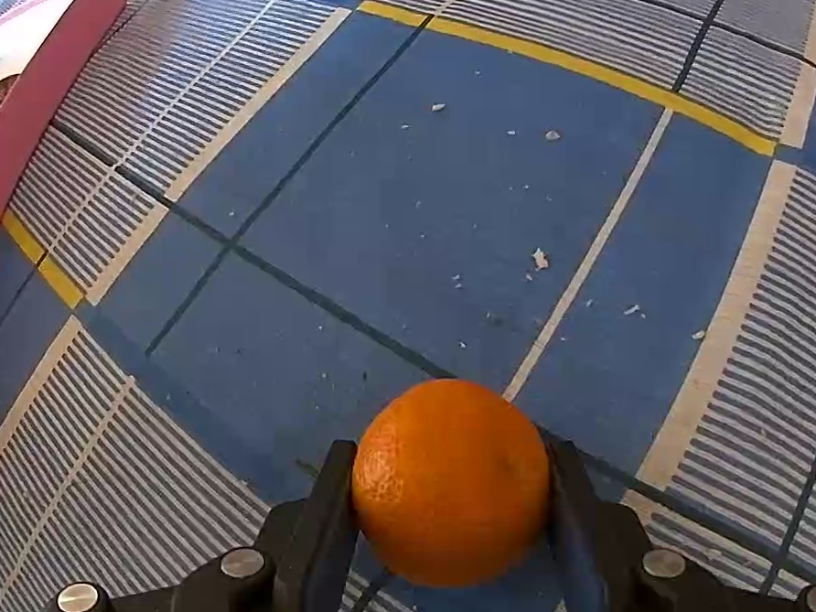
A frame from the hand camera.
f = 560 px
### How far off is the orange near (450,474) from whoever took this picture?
9.6 cm

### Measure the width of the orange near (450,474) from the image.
3.7 cm

